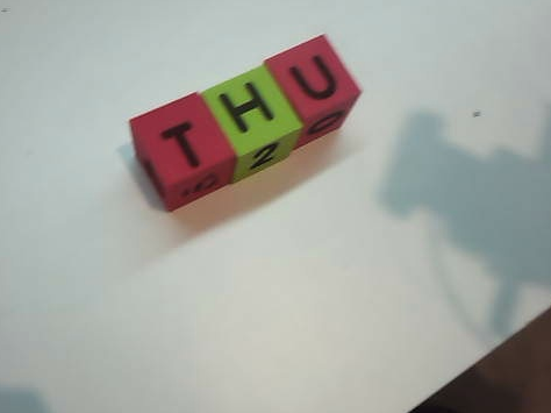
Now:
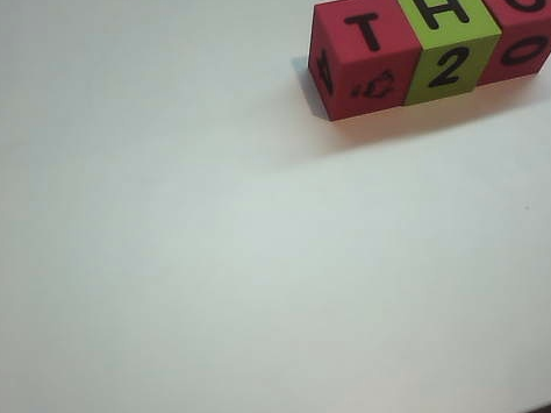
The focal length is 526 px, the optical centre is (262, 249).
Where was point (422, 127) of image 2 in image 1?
[250, 203]
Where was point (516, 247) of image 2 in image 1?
[338, 305]
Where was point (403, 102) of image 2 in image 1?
[231, 182]
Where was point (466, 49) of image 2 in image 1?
[276, 143]
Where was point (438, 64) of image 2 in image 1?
[254, 157]
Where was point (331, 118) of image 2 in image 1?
[169, 208]
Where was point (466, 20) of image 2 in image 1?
[271, 117]
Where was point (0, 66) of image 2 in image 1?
out of view
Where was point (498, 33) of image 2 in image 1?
[300, 126]
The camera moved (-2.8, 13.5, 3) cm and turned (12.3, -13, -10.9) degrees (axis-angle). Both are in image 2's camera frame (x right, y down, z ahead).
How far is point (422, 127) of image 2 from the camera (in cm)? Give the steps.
In image 1: (250, 203)
Lens distortion: small
With the camera's turn undone = (250, 203) rotated by (-12.3, 13, 10.9) degrees = (369, 327)
Disparity in y = 327 − 127 = 200 px
Pixels from centre = 327 − 249 = 78 px
Depth = (focal length × move down − pixels from centre × move ahead) / disparity = (526 × 13.5 − 78 × 3) / 200 = (7101 − 234) / 200 = 6867 / 200 = 34.3 cm
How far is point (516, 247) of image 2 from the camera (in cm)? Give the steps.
In image 1: (338, 305)
Lens distortion: small
With the camera's turn undone = (338, 305) rotated by (-12.3, 13, 10.9) degrees = (448, 458)
Disparity in y = 458 − 247 = 211 px
Pixels from centre = 458 − 249 = 209 px
Depth = (focal length × move down − pixels from centre × move ahead) / disparity = (526 × 13.5 − 209 × 3) / 211 = (7101 − 627) / 211 = 6474 / 211 = 30.7 cm
